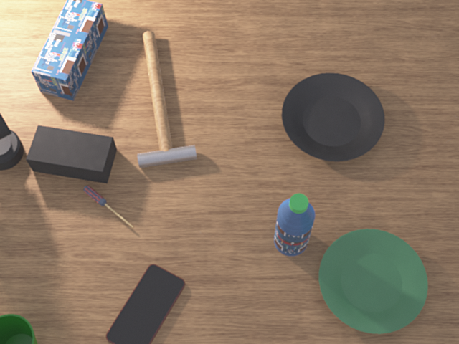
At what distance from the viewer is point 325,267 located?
1215 millimetres

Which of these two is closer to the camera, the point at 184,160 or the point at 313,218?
the point at 313,218

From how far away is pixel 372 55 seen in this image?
4.697 feet

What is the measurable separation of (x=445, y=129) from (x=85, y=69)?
2.386ft

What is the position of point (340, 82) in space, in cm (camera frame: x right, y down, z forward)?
(22.2, -17.9, 138.3)

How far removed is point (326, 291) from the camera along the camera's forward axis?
3.922ft

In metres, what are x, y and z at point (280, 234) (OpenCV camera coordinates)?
(0.087, 0.107, 1.174)

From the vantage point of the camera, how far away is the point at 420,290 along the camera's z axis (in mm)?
1196

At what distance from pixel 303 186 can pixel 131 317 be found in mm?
396

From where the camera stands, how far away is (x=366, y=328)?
1166mm

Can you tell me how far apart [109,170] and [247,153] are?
0.873 feet

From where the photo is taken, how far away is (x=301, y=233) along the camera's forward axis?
1.140 metres

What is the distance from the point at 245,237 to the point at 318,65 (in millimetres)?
407

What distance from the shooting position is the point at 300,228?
1127 mm

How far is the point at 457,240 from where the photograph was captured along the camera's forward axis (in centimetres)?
125.3

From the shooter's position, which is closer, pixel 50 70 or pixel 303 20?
pixel 50 70

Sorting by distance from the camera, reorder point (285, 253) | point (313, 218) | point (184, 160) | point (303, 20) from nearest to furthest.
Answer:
1. point (313, 218)
2. point (285, 253)
3. point (184, 160)
4. point (303, 20)

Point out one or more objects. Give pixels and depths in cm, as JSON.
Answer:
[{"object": "box", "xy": [70, 49], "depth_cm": 135.1}, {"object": "phone", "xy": [146, 307], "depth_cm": 119.3}]
